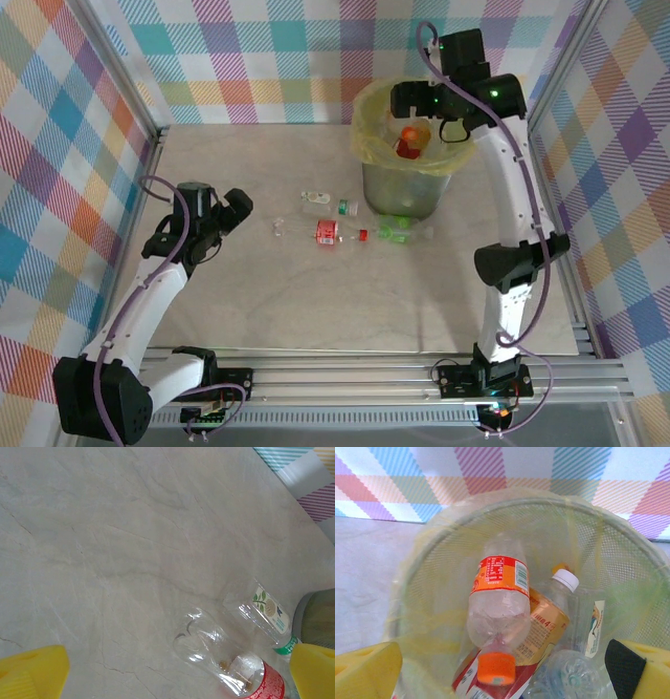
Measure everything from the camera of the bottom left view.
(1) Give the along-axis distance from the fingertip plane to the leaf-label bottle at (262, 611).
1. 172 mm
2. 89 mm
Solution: 1
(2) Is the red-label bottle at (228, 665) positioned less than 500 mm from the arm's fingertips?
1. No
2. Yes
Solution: 2
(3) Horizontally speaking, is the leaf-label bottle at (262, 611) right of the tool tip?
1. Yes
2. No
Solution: 1
